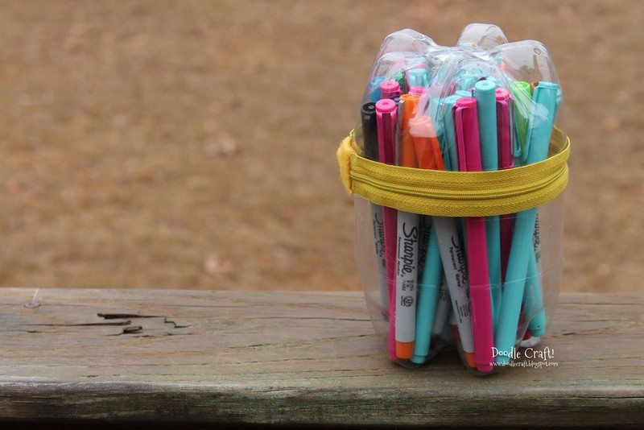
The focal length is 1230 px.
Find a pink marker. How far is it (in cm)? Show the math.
Position in the image: (476, 235)
Edge pixels: (464, 97), (485, 370)
Span in pixels = sqrt((485 - 464)^2 + (370 - 97)^2) = 274 px
True span: about 14.1 cm
Depth = focal length * true span / span in pixels = 1230 * 14.1 / 274 = 63.3 cm
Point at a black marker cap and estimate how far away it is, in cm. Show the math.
Position in the image: (369, 130)
Edge pixels: (367, 103), (373, 159)
Span in pixels = sqrt((373 - 367)^2 + (159 - 103)^2) = 56 px
True span: about 2.9 cm
Depth = focal length * true span / span in pixels = 1230 * 2.9 / 56 = 63.7 cm
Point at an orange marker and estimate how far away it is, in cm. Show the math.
Position in the image: (406, 244)
Edge pixels: (404, 357), (409, 94)
Span in pixels = sqrt((409 - 404)^2 + (357 - 94)^2) = 263 px
True span: about 13.9 cm
Depth = focal length * true span / span in pixels = 1230 * 13.9 / 263 = 65.0 cm
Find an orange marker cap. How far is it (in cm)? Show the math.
Position in the image: (404, 130)
Edge pixels: (406, 167), (409, 93)
Span in pixels = sqrt((409 - 406)^2 + (167 - 93)^2) = 74 px
True span: about 3.7 cm
Depth = focal length * true span / span in pixels = 1230 * 3.7 / 74 = 61.5 cm
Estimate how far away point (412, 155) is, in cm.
62.4
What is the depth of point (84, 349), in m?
0.716
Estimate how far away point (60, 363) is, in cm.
69.9
